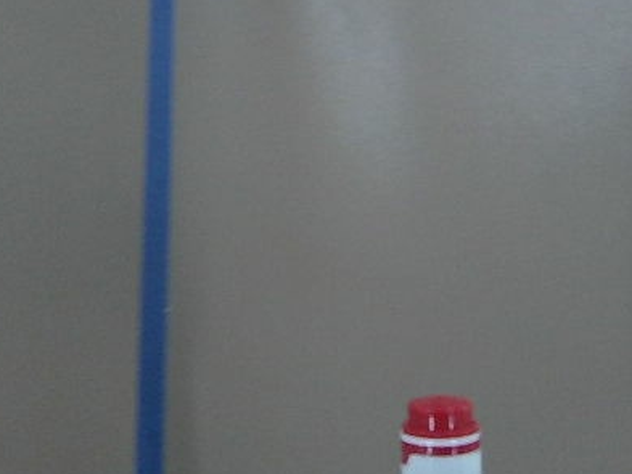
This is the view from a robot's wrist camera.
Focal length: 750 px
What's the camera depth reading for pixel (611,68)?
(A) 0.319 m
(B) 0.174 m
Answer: A
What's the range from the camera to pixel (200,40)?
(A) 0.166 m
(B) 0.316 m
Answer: B
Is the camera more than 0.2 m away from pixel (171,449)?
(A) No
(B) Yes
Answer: B
